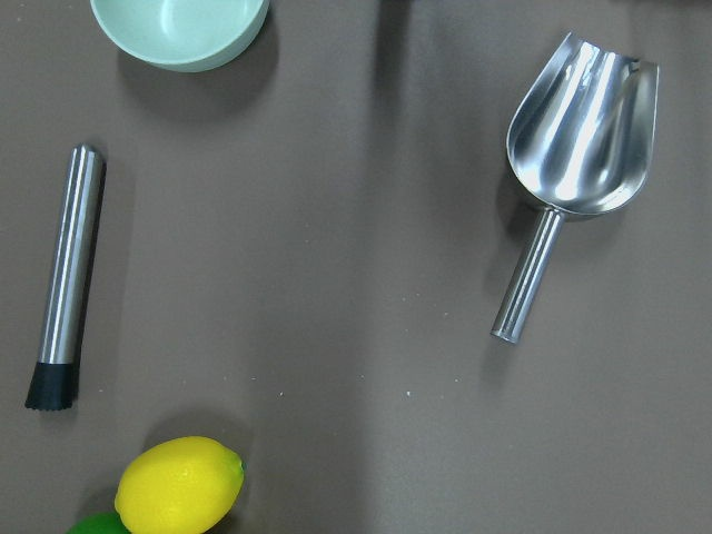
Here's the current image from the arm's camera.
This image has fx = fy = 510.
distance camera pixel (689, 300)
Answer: 37.4cm
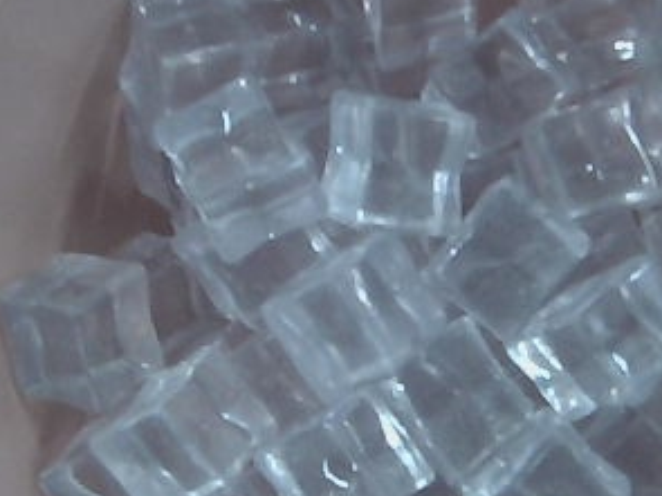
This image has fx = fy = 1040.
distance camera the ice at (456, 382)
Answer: 18.6cm
